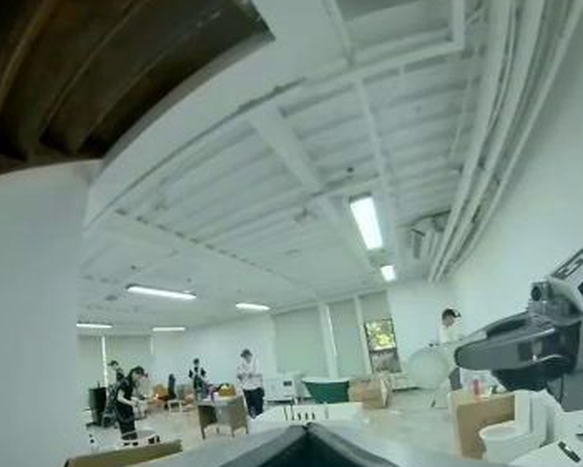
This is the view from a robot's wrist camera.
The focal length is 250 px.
For the surface at [376, 288] and the surface at [326, 223], which is farther from the camera?
The surface at [376, 288]
For the surface at [220, 323] and the surface at [193, 236], which is farther from the camera?
The surface at [220, 323]
So is the surface at [178, 326] further from the camera than 210 cm, would you say? Write 1 for yes and 0 for no.
1
